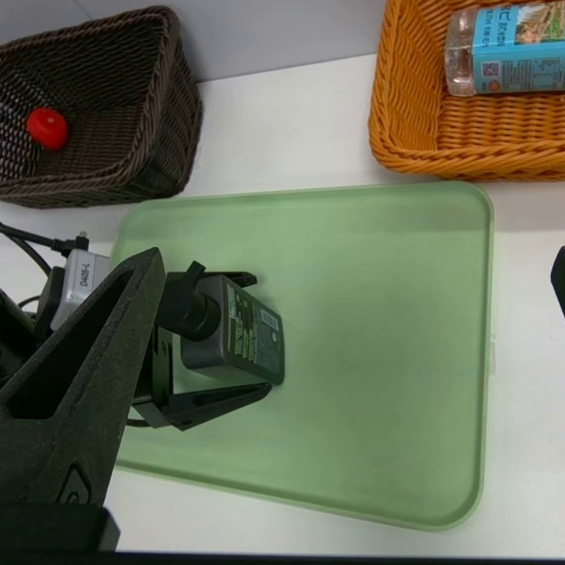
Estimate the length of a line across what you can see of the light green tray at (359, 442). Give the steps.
Physical size ≈ 27.2 cm
Edge pixels: (293, 503), (304, 191)
Size in the image = √((304 - 293)² + (503 - 191)²) = 312 px
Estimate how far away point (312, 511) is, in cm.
38.2
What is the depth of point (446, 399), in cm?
37.5
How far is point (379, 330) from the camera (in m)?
0.413
